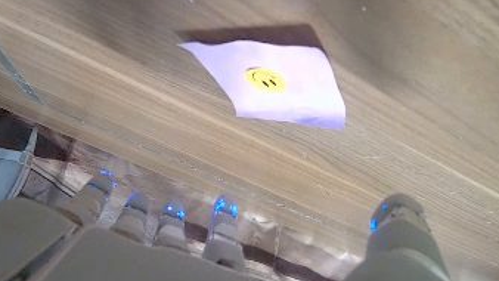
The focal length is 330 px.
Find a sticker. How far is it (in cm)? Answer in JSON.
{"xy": [266, 79], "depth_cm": 18.4}
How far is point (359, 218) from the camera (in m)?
0.446
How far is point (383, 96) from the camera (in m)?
0.162
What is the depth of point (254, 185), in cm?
49.2
